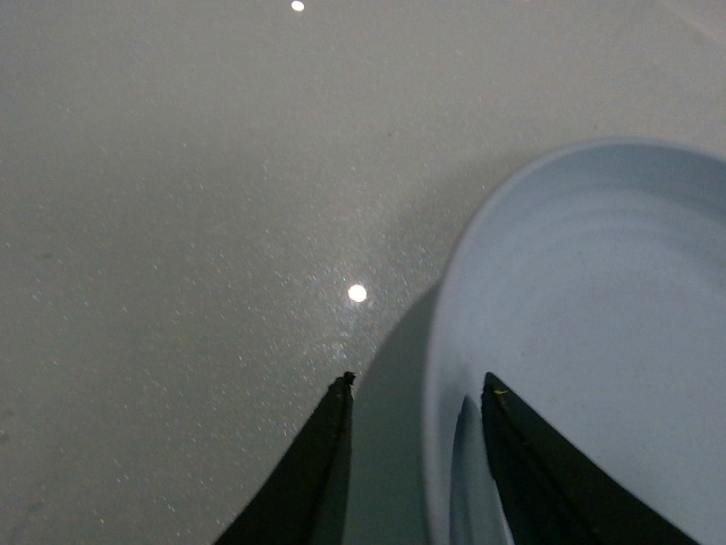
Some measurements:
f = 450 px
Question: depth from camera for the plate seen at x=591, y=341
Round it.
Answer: 0.13m

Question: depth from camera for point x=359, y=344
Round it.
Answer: 0.13m

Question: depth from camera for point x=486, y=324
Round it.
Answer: 0.12m

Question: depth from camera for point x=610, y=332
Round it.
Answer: 0.14m

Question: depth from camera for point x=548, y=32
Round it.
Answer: 0.23m

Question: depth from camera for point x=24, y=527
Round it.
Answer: 0.09m

